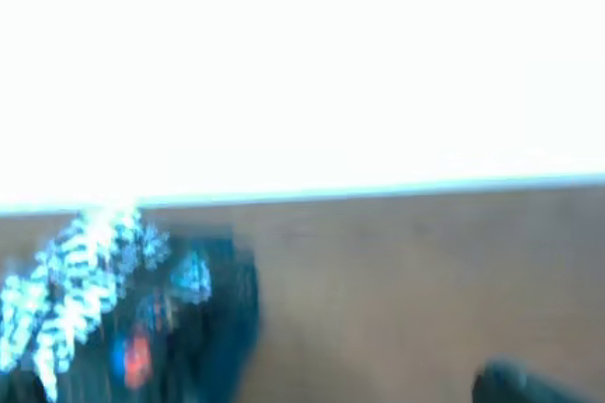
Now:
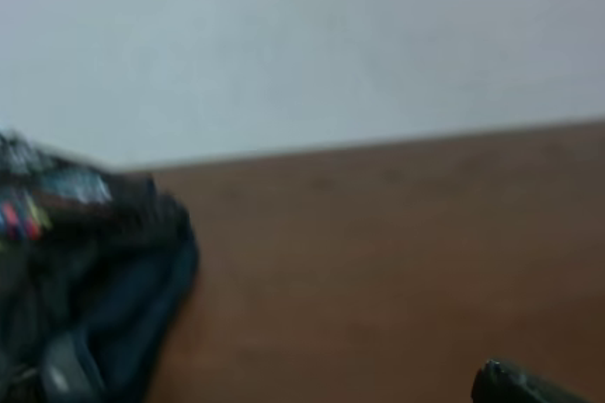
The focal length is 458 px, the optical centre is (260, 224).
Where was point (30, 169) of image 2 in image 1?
[156, 261]
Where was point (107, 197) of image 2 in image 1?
[209, 286]
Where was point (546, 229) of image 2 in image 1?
[525, 298]
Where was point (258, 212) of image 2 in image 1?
[307, 258]
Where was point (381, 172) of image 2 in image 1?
[408, 220]
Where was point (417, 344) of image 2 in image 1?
[405, 393]
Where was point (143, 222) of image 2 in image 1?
[230, 298]
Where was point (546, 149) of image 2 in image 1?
[555, 204]
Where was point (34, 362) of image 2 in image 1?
out of view
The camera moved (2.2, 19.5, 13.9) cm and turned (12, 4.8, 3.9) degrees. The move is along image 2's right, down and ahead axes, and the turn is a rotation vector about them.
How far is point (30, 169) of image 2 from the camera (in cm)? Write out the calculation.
In image 1: (156, 261)
Lens distortion: small
Without the rotation = (156, 261) rotated by (-12, -4.8, -3.9) degrees = (116, 372)
Disparity in y = 372 − 169 = 203 px
Pixels from centre = 372 − 224 = 148 px
Depth = (focal length × move down − pixels from centre × move ahead) / disparity = (458 × 19.5 − 148 × 13.9) / 203 = (8931 − 2057.2) / 203 = 6873.8 / 203 = 33.9 cm
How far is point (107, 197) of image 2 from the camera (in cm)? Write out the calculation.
In image 1: (209, 286)
Lens distortion: small
Without the rotation = (209, 286) rotated by (-12, -4.8, -3.9) degrees = (174, 395)
Disparity in y = 395 − 197 = 198 px
Pixels from centre = 395 − 224 = 171 px
Depth = (focal length × move down − pixels from centre × move ahead) / disparity = (458 × 19.5 − 171 × 13.9) / 198 = (8931 − 2376.9) / 198 = 6554.1 / 198 = 33.1 cm
